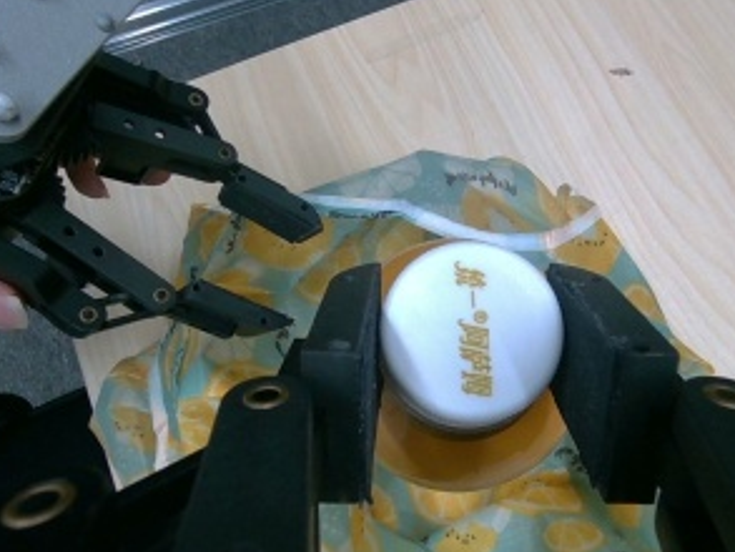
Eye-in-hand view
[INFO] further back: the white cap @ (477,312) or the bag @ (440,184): bag
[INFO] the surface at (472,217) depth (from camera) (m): 0.245
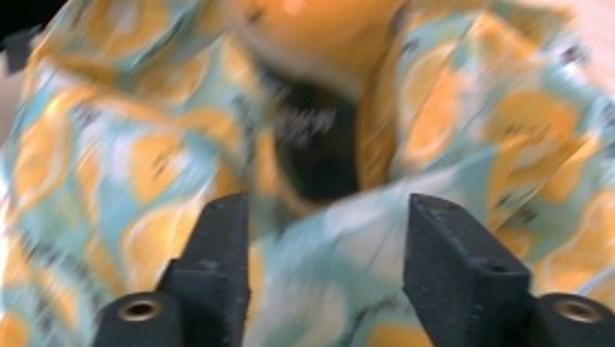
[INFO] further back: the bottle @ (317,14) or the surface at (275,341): surface at (275,341)
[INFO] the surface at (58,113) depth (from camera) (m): 0.177
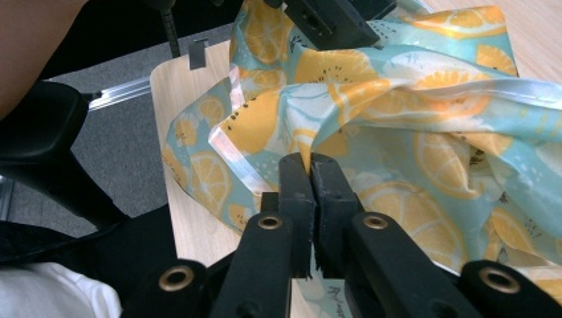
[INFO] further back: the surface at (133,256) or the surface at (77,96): surface at (133,256)
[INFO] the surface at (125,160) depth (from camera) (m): 1.098
